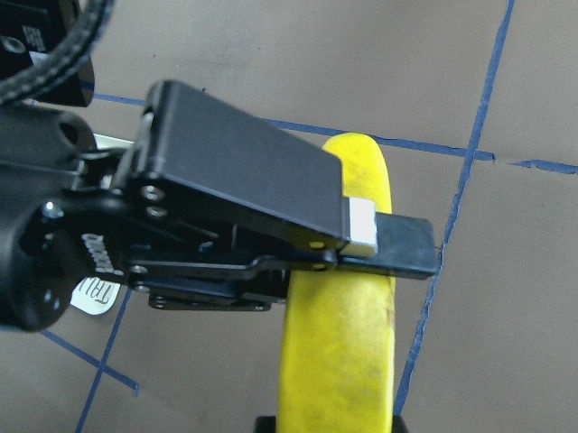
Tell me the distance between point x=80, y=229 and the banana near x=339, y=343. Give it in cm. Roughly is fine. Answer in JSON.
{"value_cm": 9}

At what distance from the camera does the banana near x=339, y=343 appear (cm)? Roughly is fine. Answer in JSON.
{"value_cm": 14}

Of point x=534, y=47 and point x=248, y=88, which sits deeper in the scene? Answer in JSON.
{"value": "point x=248, y=88"}

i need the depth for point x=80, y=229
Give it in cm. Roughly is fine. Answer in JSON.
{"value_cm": 13}

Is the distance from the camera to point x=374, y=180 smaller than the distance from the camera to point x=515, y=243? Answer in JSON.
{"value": true}

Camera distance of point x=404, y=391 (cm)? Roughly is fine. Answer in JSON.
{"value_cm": 43}

